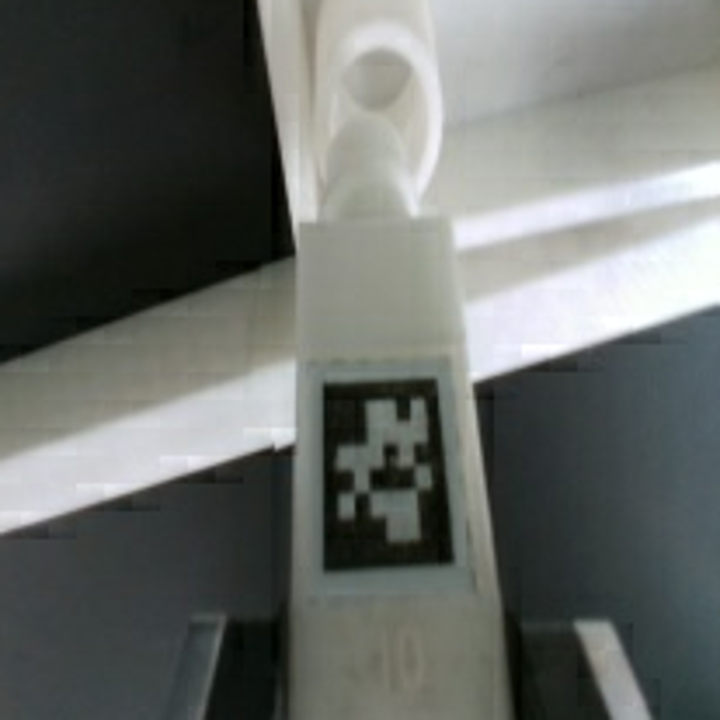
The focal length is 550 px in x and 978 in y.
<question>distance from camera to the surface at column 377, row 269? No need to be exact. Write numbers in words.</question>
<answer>nine centimetres</answer>
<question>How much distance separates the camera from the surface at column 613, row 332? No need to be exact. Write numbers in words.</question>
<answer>seventeen centimetres</answer>
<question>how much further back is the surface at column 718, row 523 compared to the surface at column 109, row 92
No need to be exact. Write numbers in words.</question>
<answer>ten centimetres</answer>
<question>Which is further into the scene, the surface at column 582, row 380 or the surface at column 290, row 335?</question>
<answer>the surface at column 582, row 380</answer>
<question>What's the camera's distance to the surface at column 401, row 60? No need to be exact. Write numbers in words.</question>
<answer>sixteen centimetres</answer>
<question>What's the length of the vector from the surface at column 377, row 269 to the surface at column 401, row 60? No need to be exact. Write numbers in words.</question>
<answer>eight centimetres</answer>
